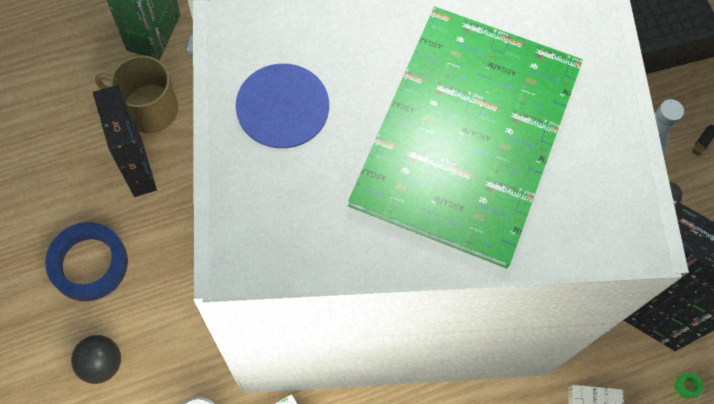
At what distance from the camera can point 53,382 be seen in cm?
119.6

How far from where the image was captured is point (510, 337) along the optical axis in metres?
0.971

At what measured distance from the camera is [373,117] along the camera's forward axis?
82.3 cm

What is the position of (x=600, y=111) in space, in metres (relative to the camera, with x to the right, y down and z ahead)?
(0.233, -0.087, 0.835)

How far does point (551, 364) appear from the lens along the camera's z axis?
3.770 feet

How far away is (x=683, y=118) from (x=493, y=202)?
2.424ft

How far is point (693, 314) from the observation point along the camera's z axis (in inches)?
44.25

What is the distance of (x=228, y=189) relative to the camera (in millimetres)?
790

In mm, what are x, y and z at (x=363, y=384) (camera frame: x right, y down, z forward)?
(9, 253, 1198)

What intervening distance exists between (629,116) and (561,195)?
110 mm

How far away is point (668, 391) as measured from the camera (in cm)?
122.9

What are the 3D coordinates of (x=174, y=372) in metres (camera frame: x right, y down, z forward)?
(-0.257, 0.240, 1.209)

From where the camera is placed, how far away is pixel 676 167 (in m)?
1.359

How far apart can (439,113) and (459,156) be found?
1.85 inches

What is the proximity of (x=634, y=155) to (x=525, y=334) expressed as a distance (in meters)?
0.248

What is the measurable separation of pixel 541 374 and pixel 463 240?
1.718 ft

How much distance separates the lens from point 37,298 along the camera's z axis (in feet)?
4.065
